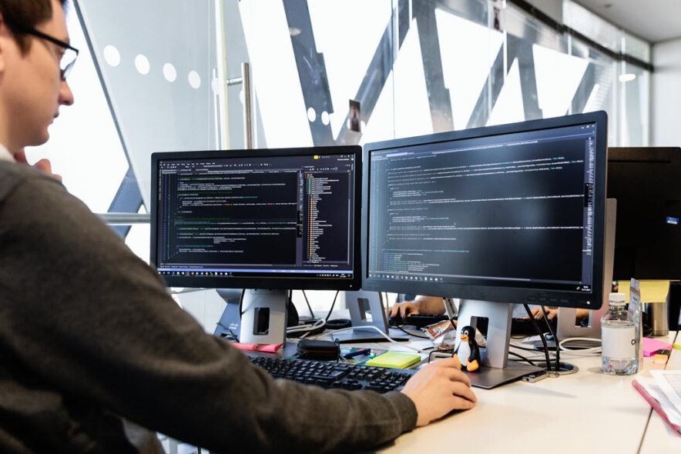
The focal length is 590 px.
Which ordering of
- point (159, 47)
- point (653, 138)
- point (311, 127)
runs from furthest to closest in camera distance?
point (653, 138) → point (311, 127) → point (159, 47)

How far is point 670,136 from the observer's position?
8319 millimetres

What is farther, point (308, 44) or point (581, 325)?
point (308, 44)

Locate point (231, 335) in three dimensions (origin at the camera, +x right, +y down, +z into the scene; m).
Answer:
(-0.32, 0.31, 1.71)

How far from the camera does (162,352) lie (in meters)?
0.60

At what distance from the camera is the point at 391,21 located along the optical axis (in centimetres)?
403

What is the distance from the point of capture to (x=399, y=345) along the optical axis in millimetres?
1608

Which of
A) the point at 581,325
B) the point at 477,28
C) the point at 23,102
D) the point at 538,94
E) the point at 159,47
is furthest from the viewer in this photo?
the point at 538,94

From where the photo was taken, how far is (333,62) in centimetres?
363

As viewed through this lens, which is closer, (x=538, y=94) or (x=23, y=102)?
(x=23, y=102)

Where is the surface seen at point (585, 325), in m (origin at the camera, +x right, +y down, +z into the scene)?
(0.73, 0.29, 1.76)

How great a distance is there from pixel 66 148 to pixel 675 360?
210cm

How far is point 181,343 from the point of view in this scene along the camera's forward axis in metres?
0.61

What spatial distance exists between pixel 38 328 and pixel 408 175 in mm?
957

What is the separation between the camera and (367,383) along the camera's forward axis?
1065 mm

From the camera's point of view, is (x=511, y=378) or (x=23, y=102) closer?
(x=23, y=102)

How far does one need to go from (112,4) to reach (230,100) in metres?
0.68

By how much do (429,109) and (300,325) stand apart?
2.98 m

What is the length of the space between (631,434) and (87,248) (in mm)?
822

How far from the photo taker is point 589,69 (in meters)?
7.18

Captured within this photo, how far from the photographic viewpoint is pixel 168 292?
65 centimetres

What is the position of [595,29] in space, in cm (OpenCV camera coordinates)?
(309, -240, 711)

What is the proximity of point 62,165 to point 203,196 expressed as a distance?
947 millimetres
